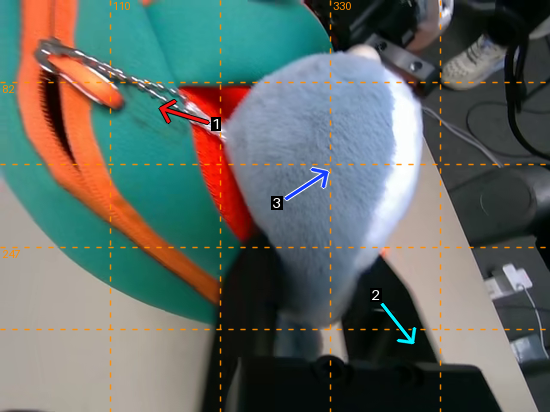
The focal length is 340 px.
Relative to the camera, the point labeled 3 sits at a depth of 90 mm.
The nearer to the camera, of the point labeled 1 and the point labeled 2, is the point labeled 2.
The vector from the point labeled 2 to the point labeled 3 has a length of 46 mm.
